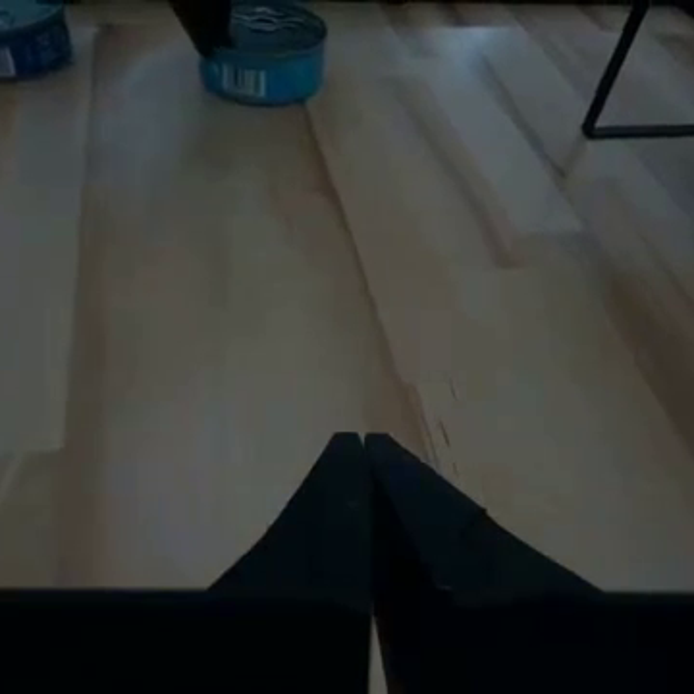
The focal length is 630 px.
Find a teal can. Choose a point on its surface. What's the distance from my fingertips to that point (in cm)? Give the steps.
Where the fingertips would meet: at (362, 456), depth ≈ 10.9 cm
Teal can: at (263, 56), depth ≈ 38.9 cm
Forward = object depth − fingertip depth = 38.9 − 10.9 = 28.0 cm
Right of the fingertips ≈ -3.5 cm
Down from the fingertips ≈ -20.2 cm
Distance = √(forward² + right² + down²) = √(28.0² + (-3.5)² + (-20.2)²) = 34.7 cm
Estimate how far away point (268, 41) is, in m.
0.399
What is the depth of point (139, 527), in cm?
21.8
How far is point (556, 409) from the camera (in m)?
0.267
